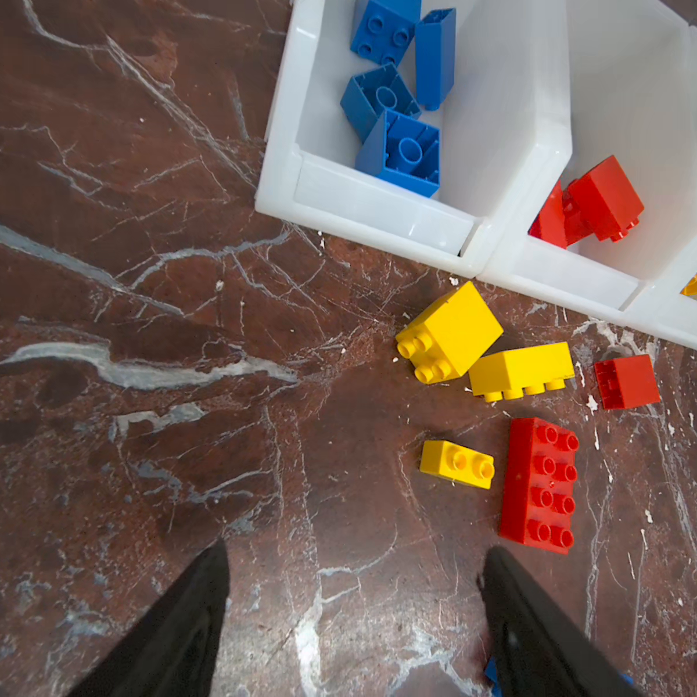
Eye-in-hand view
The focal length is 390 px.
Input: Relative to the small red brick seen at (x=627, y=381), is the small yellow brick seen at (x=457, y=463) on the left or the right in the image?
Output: left
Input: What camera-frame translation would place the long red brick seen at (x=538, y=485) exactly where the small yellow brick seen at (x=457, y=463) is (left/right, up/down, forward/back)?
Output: left: 0.050 metres, up: 0.017 metres, back: 0.019 metres
